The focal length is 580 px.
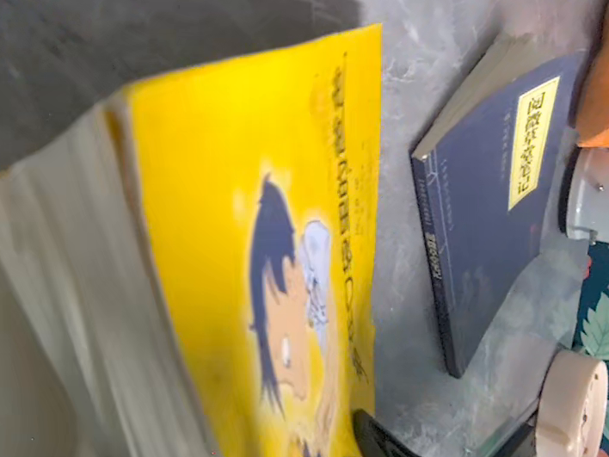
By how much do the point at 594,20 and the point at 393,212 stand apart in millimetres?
374

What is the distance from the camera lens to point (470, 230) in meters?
0.387

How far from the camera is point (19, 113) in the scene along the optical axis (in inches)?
5.56

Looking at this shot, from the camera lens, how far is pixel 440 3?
31.5 centimetres

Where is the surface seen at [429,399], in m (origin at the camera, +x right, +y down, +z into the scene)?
(0.080, 0.106, 0.420)

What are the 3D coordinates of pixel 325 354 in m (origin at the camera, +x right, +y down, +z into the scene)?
(0.004, 0.032, 0.167)

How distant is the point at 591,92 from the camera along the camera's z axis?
54.3 cm

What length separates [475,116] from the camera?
0.340 metres

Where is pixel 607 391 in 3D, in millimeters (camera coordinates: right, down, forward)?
(375, 186, 815)

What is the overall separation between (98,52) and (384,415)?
27.5 cm

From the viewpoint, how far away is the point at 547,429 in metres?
0.664

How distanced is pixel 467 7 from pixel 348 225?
0.194m

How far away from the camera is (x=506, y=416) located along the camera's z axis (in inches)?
23.04

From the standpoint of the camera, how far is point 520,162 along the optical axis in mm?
402

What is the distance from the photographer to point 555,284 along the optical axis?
637mm
